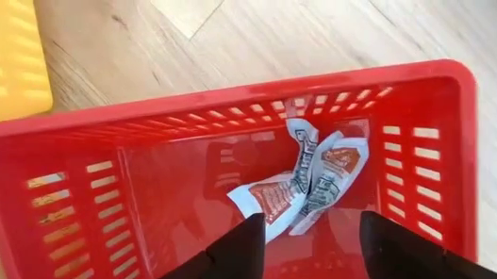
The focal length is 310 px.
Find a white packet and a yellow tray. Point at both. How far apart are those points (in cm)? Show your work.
White packet: at (339, 165), depth ≈ 13.6 cm
Yellow tray: at (15, 97), depth ≈ 12.1 cm
Offset across the image ≈ 13.4 cm
Depth offset = 13.6 − 12.1 = 1.5 cm
Total distance = √(offset across the image² + depth offset²) = √(13.4² + 1.5²) = 13.5 cm
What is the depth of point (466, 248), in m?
0.09
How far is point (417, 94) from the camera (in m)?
0.10
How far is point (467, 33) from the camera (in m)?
0.14
